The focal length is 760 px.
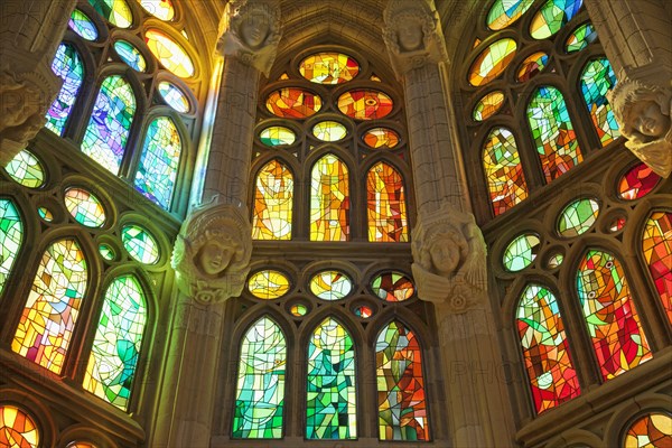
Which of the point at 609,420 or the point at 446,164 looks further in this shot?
the point at 446,164

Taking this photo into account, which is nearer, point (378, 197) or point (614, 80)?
point (614, 80)

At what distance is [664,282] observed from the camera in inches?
324

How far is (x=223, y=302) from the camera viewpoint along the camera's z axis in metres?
9.53

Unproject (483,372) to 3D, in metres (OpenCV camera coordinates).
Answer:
(1.70, 1.71, 8.73)

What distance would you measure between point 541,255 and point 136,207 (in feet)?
17.9

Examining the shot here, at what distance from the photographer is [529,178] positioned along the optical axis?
35.6ft

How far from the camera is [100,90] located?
10.8m

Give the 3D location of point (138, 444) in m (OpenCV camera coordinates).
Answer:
(-2.26, 2.51, 8.64)

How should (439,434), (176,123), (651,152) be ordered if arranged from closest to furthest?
(651,152), (439,434), (176,123)

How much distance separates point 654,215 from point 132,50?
806 cm

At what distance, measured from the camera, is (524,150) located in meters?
11.1

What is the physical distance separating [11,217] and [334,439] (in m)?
4.65

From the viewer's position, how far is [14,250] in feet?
27.3

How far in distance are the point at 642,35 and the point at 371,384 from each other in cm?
531

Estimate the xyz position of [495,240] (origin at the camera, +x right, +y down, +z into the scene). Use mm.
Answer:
(2269, 231, 10758)

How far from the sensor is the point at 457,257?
9.28 m

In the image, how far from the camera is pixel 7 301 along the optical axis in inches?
314

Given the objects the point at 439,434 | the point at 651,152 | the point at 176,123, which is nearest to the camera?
the point at 651,152

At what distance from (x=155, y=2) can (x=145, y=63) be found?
1590mm

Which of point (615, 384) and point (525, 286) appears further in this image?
point (525, 286)

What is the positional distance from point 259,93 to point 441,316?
20.3 feet

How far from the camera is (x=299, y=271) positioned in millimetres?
11203
